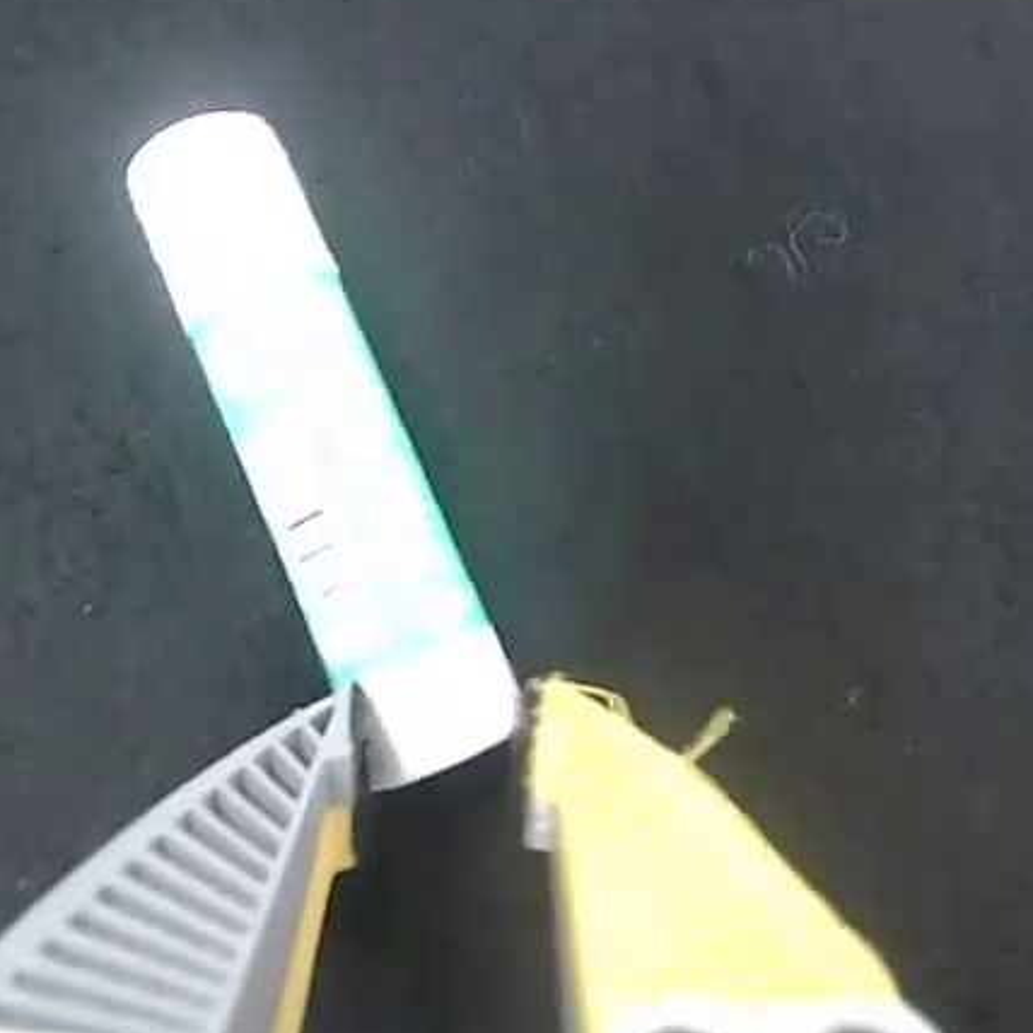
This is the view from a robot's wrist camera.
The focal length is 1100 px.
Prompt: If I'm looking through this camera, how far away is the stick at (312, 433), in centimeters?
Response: approx. 14.0 centimeters

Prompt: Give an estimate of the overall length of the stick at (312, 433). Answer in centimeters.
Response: approx. 9.3 centimeters

